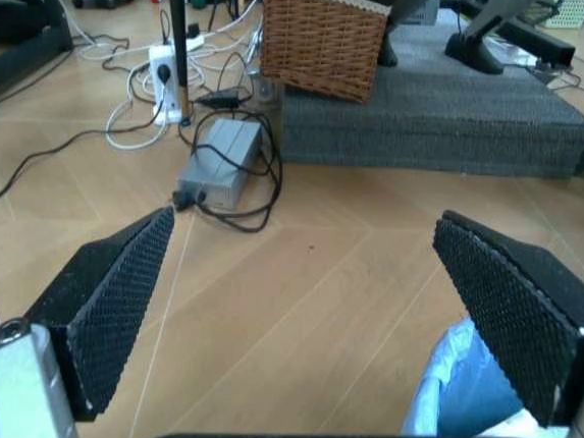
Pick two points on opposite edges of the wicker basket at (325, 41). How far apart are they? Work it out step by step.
True size ≈ 28.2 cm
Edge pixels: (264, 28), (378, 53)
Apparent size = √((378 − 264)² + (53 − 28)²) = 117 px
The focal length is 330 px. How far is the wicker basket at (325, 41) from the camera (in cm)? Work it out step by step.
Distance = focal length × true size ÷ apparent size = 330 × 28.2 ÷ 117 = 79.5 cm
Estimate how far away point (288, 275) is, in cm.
62.6
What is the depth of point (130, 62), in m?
1.409
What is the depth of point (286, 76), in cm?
84.8
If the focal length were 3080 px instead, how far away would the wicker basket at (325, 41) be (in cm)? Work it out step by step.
Distance = focal length × true size ÷ apparent size = 3080 × 28.2 ÷ 117 = 742.4 cm
